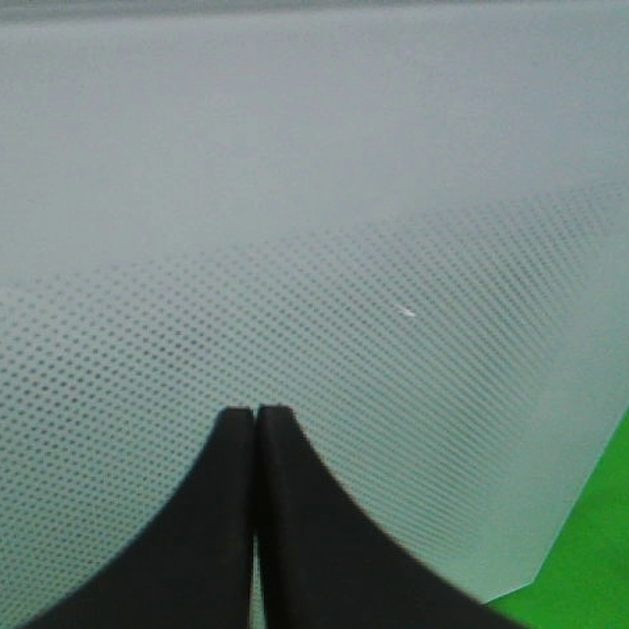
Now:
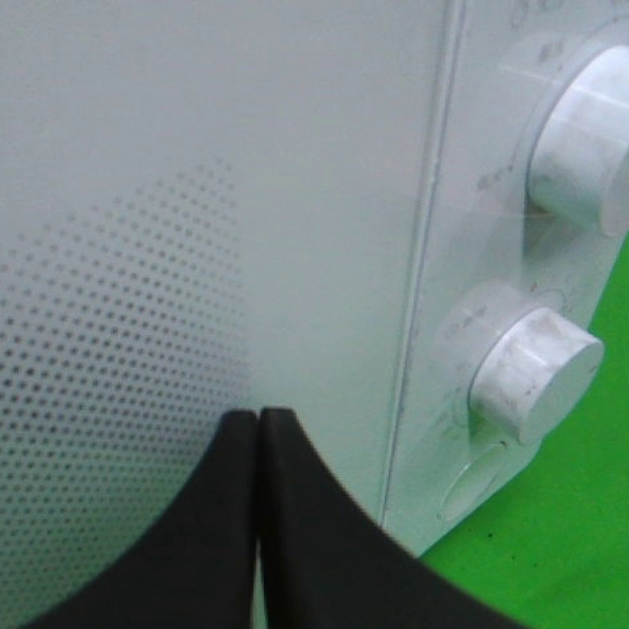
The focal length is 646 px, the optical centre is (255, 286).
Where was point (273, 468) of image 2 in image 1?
on the gripper
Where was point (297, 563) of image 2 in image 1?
on the gripper
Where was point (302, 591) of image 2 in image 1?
on the gripper
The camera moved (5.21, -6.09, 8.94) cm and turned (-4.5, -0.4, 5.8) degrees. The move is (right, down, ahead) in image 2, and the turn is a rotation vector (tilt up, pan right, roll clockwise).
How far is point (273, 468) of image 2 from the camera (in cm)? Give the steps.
Match in image 1: it moves with the camera, so can't triangulate
Estimated depth ≈ 9.4 cm
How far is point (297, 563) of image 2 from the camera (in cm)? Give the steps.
Match in image 1: it moves with the camera, so can't triangulate
Estimated depth ≈ 7.0 cm
